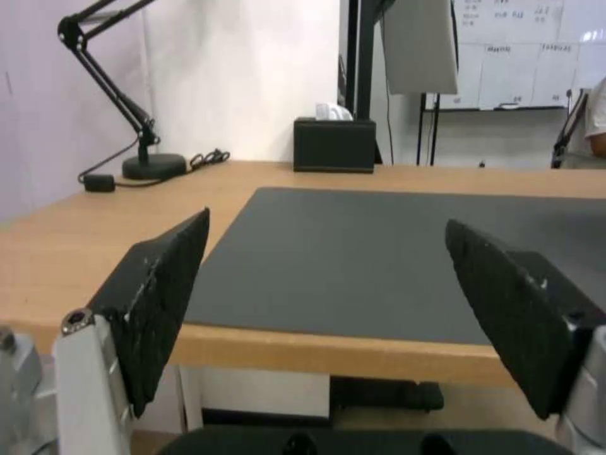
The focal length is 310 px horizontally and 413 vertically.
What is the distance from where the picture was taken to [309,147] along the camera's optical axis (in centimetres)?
76.4

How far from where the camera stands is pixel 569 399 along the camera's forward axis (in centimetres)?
7.5

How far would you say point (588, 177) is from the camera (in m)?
0.751

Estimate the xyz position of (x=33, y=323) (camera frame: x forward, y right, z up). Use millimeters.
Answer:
(288, -257, -68)

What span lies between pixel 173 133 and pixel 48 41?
1.220ft

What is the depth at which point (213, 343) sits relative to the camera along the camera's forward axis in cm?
28.7

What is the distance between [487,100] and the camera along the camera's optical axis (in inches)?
104.79

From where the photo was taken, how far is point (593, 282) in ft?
1.143

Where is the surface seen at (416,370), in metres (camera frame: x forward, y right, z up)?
(0.273, 0.102, -0.095)

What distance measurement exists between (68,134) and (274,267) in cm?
87.7

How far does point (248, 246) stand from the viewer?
421 millimetres

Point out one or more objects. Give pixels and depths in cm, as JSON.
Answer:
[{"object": "tissue box", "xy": [334, 145], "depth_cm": 76.0}, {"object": "bare mat", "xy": [391, 258], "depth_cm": 39.2}]

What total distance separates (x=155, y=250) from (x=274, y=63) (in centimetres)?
82.5

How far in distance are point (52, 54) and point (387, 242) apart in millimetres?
993

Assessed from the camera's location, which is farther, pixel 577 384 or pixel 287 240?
pixel 287 240

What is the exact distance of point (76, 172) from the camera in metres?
0.921

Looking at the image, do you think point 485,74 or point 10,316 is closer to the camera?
point 10,316
